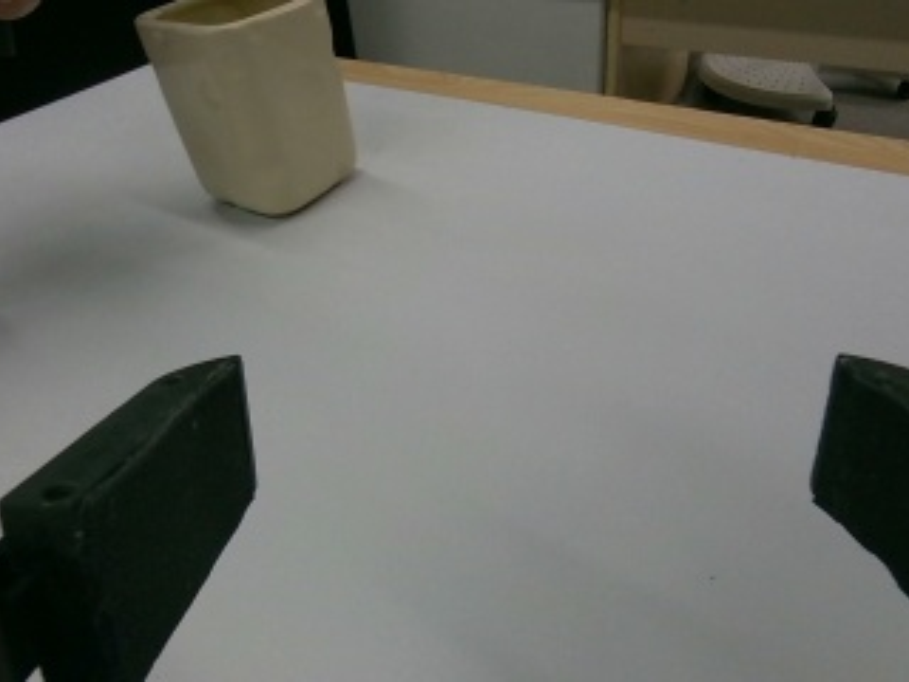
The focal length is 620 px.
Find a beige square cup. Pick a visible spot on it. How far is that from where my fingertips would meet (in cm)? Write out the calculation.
Where the fingertips would meet: pixel (525, 376), depth ≈ 11.2 cm
Beige square cup: pixel (240, 55), depth ≈ 29.9 cm
Forward = object depth − fingertip depth = 29.9 − 11.2 = 18.7 cm
Right of the fingertips ≈ -12.4 cm
Down from the fingertips ≈ -14.5 cm
Straight-line distance = √(forward² + right² + down²) = √(18.7² + (-12.4)² + (-14.5)²) = 26.7 cm
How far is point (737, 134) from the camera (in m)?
0.44
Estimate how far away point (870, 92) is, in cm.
185.7
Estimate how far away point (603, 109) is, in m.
0.49
